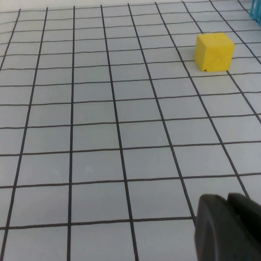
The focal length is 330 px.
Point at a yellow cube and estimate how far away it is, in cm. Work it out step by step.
Position in the image: (215, 51)
Endpoints: (214, 32), (214, 71)
Apparent size = 71 - 32 = 39 px
Real size ≈ 5.3 cm
Depth = focal length · real size / apparent size = 330 · 5.3 / 39 = 44.8 cm
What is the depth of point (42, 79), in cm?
45.0
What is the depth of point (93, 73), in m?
0.461
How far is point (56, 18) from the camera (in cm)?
61.6
